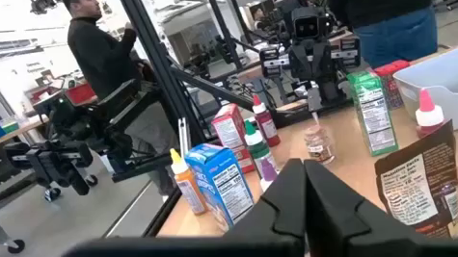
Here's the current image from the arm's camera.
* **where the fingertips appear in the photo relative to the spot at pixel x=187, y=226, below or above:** above
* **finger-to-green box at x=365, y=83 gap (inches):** 14.6
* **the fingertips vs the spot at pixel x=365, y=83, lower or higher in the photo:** lower
